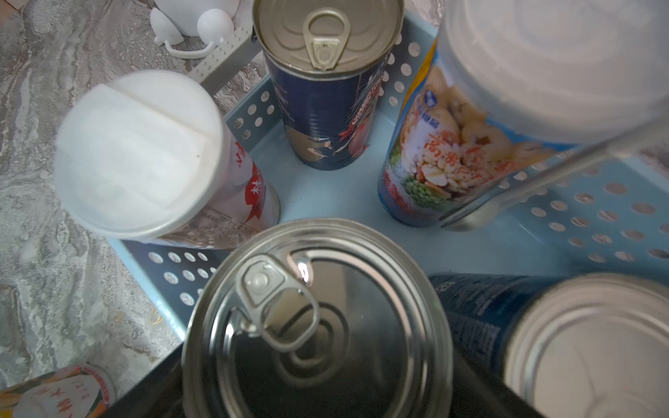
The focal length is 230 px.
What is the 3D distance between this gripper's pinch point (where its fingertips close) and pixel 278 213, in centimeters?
11.5

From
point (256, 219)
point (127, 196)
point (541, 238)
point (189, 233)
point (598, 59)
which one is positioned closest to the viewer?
point (598, 59)

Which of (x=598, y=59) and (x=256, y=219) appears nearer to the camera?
(x=598, y=59)

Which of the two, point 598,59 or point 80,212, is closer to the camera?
point 598,59

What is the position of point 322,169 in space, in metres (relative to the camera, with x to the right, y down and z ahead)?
(0.000, -0.031, 0.209)

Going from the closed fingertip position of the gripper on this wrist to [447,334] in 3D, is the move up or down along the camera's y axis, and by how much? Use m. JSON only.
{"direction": "up", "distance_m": 0.018}

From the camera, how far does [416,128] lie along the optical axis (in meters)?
0.104

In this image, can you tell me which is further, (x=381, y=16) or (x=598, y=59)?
(x=381, y=16)

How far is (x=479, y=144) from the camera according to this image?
8.2cm

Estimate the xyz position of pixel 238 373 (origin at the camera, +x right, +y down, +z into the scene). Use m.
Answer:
(-0.022, 0.042, 0.063)

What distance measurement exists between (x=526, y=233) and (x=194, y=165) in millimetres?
243

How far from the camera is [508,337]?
8.0cm

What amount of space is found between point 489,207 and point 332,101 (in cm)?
10.7

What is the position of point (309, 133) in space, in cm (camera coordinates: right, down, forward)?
(-0.8, -4.5, 15.4)

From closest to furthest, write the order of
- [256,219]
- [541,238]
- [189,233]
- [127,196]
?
[127,196] < [189,233] < [256,219] < [541,238]

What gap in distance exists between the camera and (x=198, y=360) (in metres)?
0.061

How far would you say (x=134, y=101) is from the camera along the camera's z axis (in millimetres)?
96

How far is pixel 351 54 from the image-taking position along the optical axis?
0.371ft

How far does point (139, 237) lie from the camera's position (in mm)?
86

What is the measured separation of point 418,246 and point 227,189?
156mm

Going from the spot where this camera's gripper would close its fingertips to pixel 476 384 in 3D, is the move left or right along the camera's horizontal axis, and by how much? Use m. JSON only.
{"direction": "right", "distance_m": 0.037}

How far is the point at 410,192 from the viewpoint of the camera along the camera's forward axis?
0.143 meters

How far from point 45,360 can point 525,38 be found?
0.351 m

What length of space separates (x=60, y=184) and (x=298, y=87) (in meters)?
0.104

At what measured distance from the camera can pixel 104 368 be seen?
0.188 meters

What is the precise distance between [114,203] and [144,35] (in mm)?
285

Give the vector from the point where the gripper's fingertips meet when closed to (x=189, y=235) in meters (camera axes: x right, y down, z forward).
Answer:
(-0.063, -0.038, 0.015)
